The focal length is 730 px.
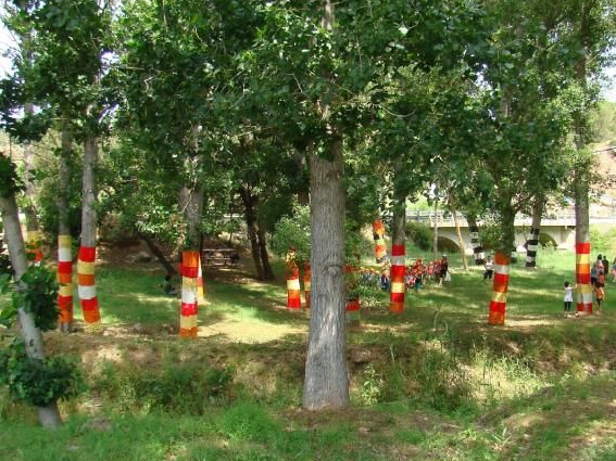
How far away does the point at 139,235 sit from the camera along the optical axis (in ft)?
77.3

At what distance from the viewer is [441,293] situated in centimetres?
2505

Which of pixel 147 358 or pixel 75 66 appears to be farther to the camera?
pixel 147 358

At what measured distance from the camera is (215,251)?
28.8 metres

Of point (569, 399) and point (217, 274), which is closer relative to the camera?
point (569, 399)

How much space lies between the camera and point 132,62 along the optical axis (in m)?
9.73

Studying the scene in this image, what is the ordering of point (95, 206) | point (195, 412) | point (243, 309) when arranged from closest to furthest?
1. point (195, 412)
2. point (95, 206)
3. point (243, 309)

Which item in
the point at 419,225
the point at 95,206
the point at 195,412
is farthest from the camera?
the point at 419,225

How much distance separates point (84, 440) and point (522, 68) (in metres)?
7.05

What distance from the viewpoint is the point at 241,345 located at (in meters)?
13.8

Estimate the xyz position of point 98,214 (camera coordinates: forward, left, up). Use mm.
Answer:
(16207, 4535, 343)

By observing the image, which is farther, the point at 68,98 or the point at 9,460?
the point at 68,98

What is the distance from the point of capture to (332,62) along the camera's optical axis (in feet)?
27.2

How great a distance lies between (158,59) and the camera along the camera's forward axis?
9.46 meters

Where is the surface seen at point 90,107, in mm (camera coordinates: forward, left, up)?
(10266, 2958, 1672)

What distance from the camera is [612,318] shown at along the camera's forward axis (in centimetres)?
1683

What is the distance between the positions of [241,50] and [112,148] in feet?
43.4

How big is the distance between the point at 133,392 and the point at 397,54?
7.36m

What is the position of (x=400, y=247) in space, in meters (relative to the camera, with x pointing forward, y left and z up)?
(19.43, -2.49, -0.47)

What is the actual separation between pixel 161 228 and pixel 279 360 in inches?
166

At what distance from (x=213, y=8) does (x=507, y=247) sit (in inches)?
353

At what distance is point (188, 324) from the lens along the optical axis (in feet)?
51.3

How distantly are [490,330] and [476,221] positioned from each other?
13.0 meters
